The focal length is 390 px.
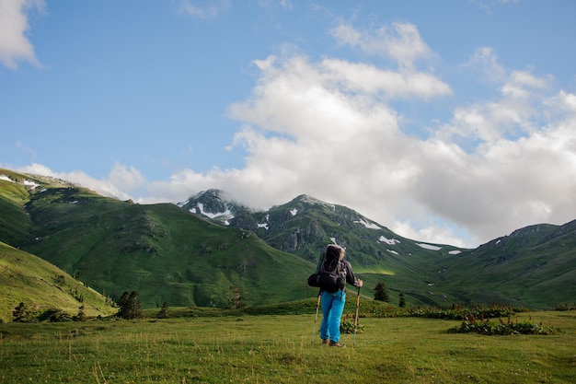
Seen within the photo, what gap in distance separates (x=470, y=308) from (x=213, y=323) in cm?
3104

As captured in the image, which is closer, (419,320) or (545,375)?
(545,375)

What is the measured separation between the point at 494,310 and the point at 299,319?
21156 millimetres

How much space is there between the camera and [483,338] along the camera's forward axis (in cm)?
2439

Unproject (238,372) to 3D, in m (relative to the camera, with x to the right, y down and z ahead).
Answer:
(-1.87, 6.85, 14.68)

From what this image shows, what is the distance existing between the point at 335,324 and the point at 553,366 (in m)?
9.54

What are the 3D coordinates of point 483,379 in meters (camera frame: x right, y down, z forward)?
(7.43, 7.13, 14.67)

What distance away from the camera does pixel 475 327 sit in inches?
1112

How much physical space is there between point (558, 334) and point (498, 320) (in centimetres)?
766

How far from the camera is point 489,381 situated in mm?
14500

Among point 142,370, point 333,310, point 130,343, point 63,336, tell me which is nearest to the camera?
point 142,370

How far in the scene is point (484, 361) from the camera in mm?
17375

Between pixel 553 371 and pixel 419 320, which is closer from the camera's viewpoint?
pixel 553 371

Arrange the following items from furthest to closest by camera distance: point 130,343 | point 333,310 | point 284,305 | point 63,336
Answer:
point 284,305, point 63,336, point 130,343, point 333,310

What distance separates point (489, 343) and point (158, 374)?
1822 centimetres

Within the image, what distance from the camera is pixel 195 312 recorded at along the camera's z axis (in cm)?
7512

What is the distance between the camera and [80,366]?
15820mm

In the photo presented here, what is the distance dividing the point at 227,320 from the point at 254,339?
28.9m

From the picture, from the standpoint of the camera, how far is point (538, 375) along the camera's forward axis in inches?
607

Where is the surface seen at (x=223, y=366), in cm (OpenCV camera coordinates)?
(-262, 702, 1559)

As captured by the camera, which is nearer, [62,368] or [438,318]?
[62,368]

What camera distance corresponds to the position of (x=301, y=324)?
3847 centimetres

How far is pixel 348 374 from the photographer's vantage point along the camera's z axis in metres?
14.8
